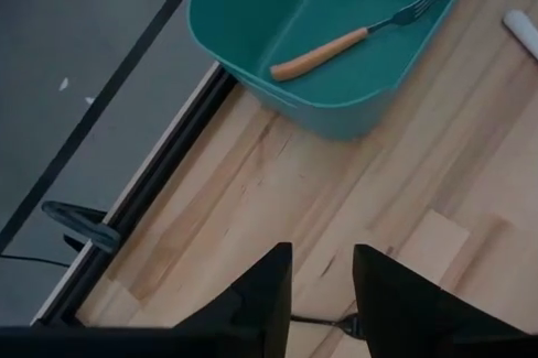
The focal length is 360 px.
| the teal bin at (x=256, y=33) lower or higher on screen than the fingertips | higher |
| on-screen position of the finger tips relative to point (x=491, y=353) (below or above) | above |
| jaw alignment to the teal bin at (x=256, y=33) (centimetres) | left by 5.4 / up by 9.5 |
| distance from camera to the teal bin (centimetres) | 37.6 |
